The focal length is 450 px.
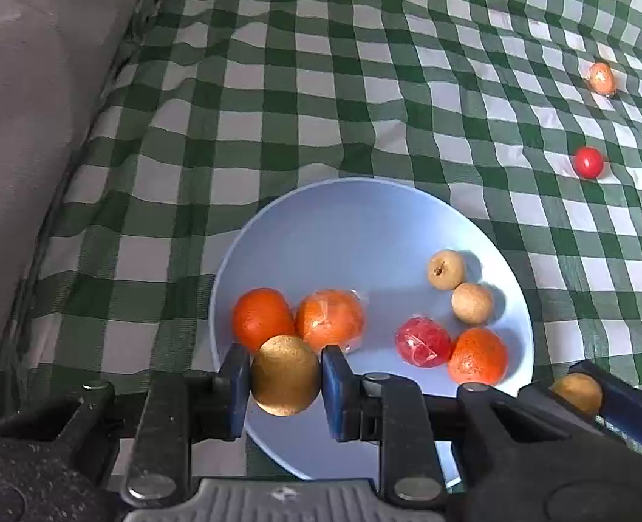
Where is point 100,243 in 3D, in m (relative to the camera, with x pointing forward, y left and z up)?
(0.255, 0.136, 0.010)

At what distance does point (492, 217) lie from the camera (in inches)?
13.18

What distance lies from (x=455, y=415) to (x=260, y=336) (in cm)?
14.2

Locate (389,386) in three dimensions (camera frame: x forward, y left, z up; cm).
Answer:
(10.2, -1.6, -2.9)

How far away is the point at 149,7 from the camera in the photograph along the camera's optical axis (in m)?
0.37

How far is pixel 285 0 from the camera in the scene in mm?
415

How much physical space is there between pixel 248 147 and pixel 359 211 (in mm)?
95

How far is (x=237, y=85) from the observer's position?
1.129 ft

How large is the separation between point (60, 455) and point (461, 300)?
25.0 centimetres

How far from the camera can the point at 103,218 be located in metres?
0.26

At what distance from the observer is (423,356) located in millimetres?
246

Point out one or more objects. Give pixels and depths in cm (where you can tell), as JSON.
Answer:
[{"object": "blue plate", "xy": [361, 211], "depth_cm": 29.4}, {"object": "small red fruit", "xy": [589, 161], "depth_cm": 36.9}, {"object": "checked cloth", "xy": [361, 41], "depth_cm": 40.6}, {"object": "film-wrapped orange fruit", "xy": [331, 318]}, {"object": "wrapped red fruit", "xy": [423, 341], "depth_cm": 24.6}, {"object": "small orange fruit", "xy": [602, 78], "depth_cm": 44.2}]

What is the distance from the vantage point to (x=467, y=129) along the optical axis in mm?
374

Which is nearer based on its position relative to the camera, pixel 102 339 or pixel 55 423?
pixel 55 423

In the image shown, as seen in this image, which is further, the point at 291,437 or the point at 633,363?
the point at 633,363

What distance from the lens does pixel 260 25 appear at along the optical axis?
1.266 ft

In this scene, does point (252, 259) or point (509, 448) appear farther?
point (252, 259)

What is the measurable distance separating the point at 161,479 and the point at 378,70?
39.6 cm
